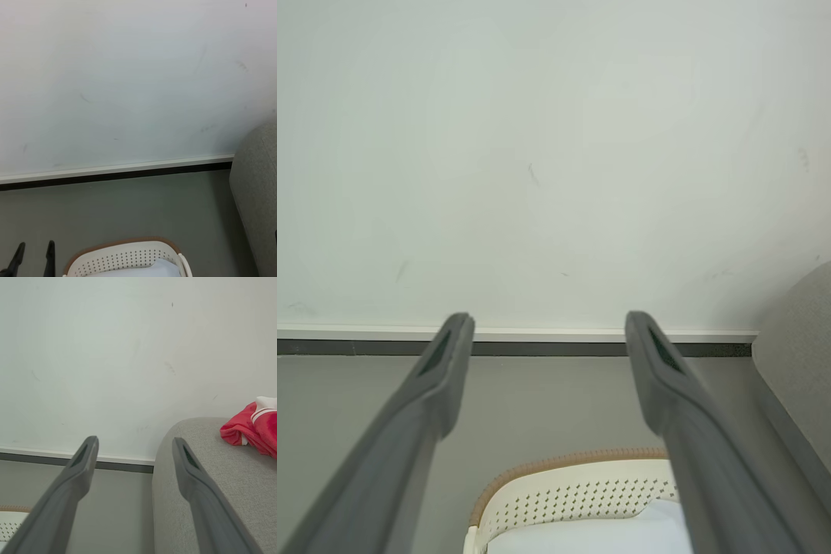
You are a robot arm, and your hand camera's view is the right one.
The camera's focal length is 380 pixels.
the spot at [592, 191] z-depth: 0.601 metres.
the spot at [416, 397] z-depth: 0.076 metres.
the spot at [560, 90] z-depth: 0.519 metres.
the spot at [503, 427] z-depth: 0.631 metres.
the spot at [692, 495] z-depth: 0.065 metres.
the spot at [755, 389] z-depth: 0.685 metres.
